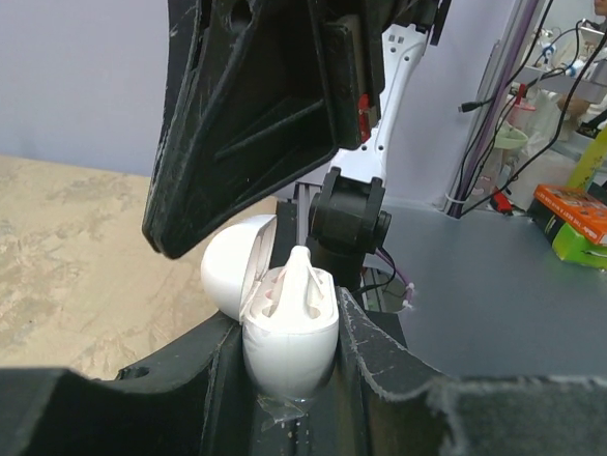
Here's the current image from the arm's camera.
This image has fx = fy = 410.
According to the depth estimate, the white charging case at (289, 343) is 9 cm from the camera.
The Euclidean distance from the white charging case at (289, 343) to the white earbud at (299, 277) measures 3 cm.
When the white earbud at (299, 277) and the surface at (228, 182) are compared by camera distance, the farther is the surface at (228, 182).
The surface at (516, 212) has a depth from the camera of 81 cm.
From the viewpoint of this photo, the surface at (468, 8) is 61 cm away.
